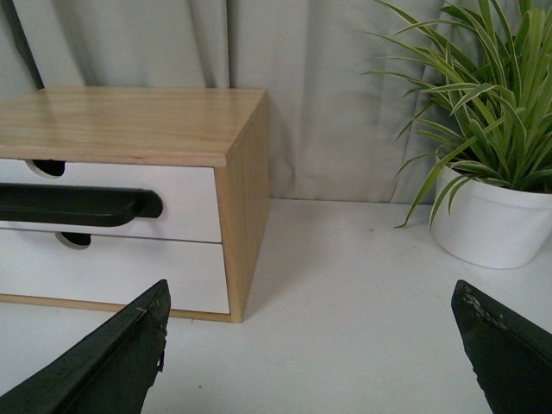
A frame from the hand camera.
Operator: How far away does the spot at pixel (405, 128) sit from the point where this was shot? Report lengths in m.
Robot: Maybe 0.529 m.
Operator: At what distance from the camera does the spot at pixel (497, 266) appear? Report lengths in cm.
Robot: It's 47.1 cm away.
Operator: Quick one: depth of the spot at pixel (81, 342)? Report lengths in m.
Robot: Its depth is about 0.074 m.
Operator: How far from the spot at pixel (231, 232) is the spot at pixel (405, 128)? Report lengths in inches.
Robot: roughly 13.8 in
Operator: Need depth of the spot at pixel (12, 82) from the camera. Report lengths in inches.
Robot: That's 20.9 in.
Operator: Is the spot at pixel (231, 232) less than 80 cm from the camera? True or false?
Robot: true
